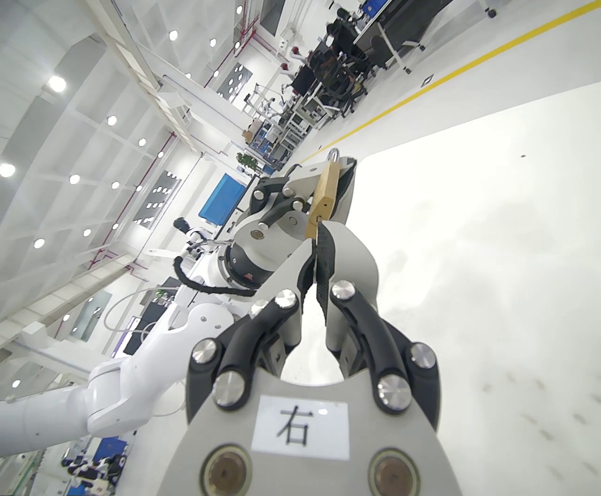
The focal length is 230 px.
### Tell which is farther away: the spot at x=390, y=457 or the spot at x=533, y=228.
The spot at x=533, y=228

### How far from the camera would you say the spot at x=72, y=136 is (cm)?
Approx. 400.7 cm

### Between the spot at x=453, y=394 and the spot at x=424, y=330, which is nearer the lens?
The spot at x=453, y=394

### Answer this for the image: the spot at x=545, y=212 closer to the camera than the spot at x=153, y=153? Yes or no?
Yes

